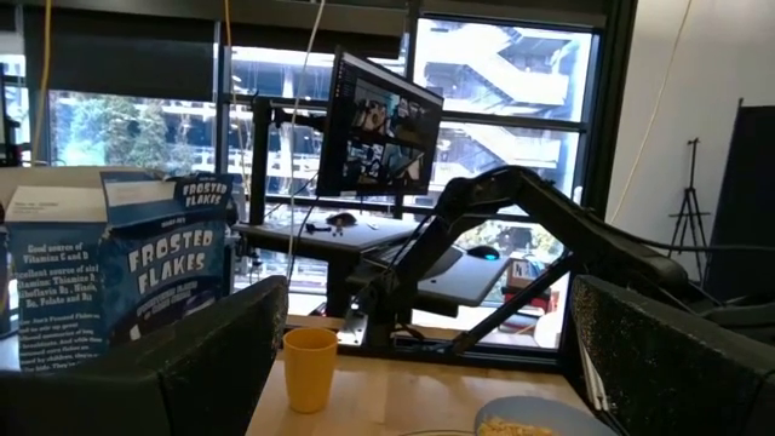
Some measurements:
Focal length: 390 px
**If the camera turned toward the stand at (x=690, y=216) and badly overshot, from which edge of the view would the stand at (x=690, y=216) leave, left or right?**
left

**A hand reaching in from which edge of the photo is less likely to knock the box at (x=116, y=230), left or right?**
right

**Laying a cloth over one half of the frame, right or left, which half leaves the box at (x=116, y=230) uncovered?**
right

